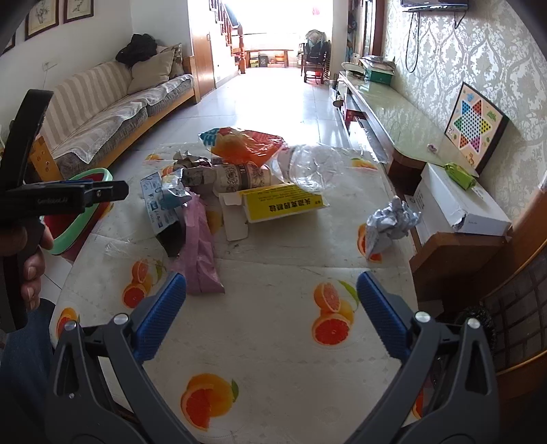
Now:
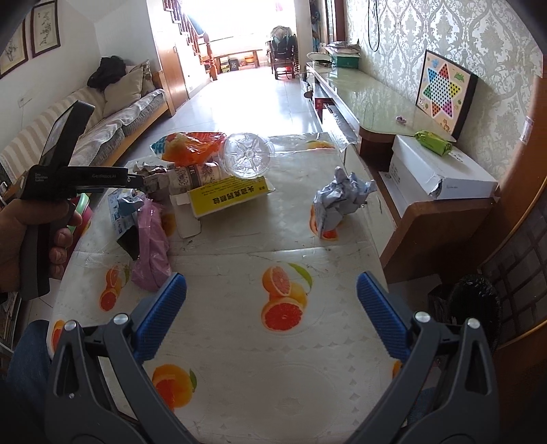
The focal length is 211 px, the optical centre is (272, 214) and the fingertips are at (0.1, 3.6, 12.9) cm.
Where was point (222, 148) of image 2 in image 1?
[287, 156]
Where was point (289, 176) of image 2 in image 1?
[337, 192]
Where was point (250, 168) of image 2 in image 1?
[319, 183]
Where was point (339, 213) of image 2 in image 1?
[389, 239]
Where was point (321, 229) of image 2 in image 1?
[370, 251]
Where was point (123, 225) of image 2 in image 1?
[164, 218]
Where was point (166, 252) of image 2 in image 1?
[212, 254]
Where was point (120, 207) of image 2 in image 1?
[163, 198]
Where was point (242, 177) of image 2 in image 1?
[308, 190]
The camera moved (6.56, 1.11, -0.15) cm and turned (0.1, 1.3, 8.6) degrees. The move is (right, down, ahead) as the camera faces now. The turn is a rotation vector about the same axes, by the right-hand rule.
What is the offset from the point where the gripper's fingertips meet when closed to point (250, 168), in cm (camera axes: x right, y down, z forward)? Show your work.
In image 1: (319, 183)
Lens distortion: small
Without the rotation = (319, 183) rotated by (-0.1, -1.3, -8.6) degrees = (309, 177)
Parallax in x = 309 - 250 = 59 px
Pixels from centre = 309 - 272 = 37 px
Depth = (focal length * move right - pixels from centre * move ahead) / parallax = (211 * 6.56 - 37 * (-0.15)) / 59 = (1384.16 - (-5.55)) / 59 = 1389.71 / 59 = 23.6 cm
Right of the camera = (x - centre x) * depth / focal length = (250 - 272) * 23.6 / 211 = -2.5 cm
Down from the camera = (y - centre y) * depth / focal length = (168 - 214) * 23.6 / 211 = -5.1 cm
Offset = (right, down, depth) - fingertips = (-2.5, -5.1, 23.6) - (0.1, 3.6, 12.9) = (-2.6, -8.7, 10.7) cm
Between the fingers? no
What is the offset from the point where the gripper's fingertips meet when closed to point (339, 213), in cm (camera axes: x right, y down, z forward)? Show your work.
In image 1: (389, 239)
Lens distortion: too large to triangulate
Estimated depth: about 23.5 cm
Right of the camera: about 7.8 cm
Down from the camera: about -0.1 cm
Offset = (right, down, depth) - fingertips = (7.8, -0.1, 23.5) - (0.1, 3.6, 12.9) = (7.7, -3.7, 10.6) cm
Between the fingers? no
